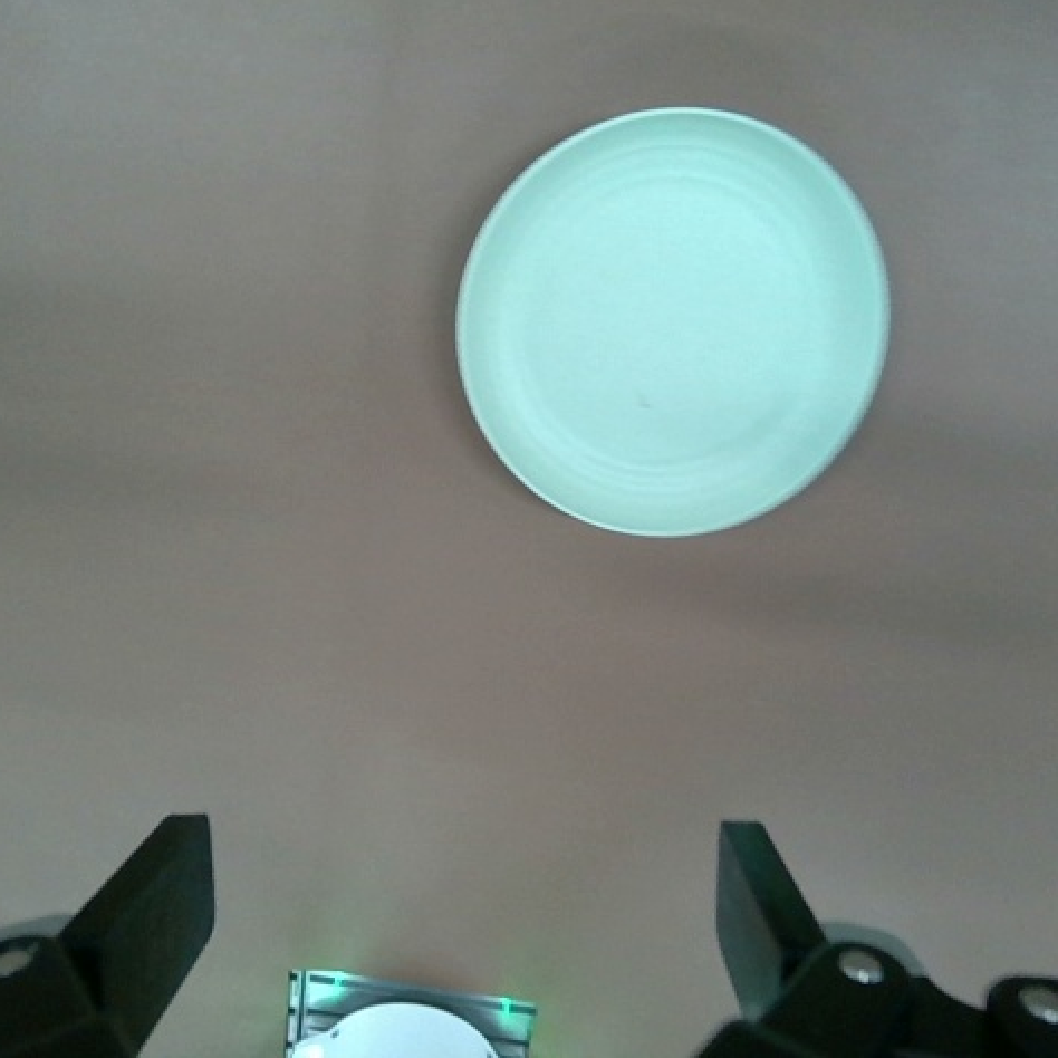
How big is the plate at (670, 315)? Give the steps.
Actual size ≈ 22.8 cm
Opposite edges: (458, 321), (887, 321)
Apparent size = 887 - 458 = 429 px
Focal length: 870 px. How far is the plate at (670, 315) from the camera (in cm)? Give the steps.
Distance from the camera = focal length × actual size / apparent size = 870 × 22.8 / 429 = 46.2 cm
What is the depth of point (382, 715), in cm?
58.0
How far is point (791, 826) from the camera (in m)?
0.60
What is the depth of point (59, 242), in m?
0.48
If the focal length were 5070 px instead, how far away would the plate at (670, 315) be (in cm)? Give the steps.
Distance from the camera = focal length × actual size / apparent size = 5070 × 22.8 / 429 = 269.5 cm
